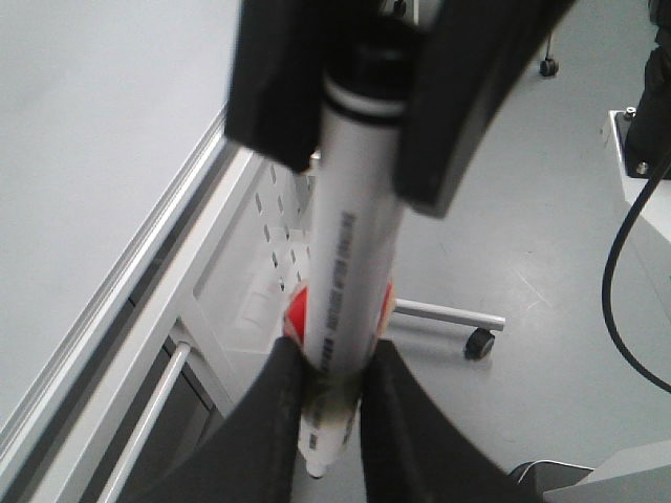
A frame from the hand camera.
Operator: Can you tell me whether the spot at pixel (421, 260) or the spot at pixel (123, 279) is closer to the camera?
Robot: the spot at pixel (123, 279)
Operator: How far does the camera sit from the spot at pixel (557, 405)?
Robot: about 104.7cm
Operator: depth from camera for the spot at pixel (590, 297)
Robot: about 121.2cm
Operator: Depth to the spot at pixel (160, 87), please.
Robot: about 30.0cm
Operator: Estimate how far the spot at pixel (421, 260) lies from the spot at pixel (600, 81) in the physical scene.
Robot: about 101.5cm
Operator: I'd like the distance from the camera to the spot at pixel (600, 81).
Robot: about 179.5cm
